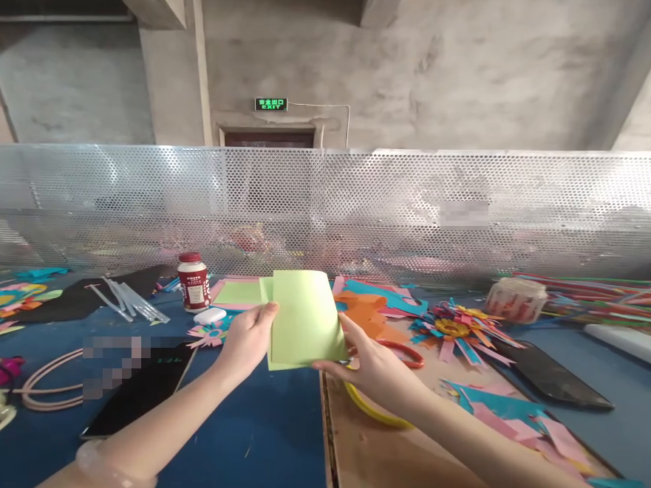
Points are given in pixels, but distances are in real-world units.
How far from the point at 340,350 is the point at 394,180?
56.6cm

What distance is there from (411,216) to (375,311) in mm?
364

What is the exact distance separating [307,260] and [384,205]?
304mm

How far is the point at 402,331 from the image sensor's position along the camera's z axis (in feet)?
1.593

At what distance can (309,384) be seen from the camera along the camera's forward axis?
30.6cm

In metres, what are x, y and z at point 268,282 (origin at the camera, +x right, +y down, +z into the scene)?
(-0.076, 0.067, 0.297)

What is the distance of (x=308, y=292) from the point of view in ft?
0.991

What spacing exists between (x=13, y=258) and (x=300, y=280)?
4.022 ft

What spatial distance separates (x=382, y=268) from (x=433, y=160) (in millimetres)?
415

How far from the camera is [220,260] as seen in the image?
75.6 centimetres

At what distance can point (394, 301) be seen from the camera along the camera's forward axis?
1.965 feet

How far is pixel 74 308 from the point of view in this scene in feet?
1.447

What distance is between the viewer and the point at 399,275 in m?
0.778

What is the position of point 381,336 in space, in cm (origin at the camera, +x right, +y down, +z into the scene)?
(10.2, 23.4, 45.2)

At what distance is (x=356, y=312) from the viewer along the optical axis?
19.82 inches

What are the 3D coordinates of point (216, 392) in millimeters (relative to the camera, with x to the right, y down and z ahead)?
(-108, 195, 210)

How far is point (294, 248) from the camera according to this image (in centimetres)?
71.5

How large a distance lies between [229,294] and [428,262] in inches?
23.85
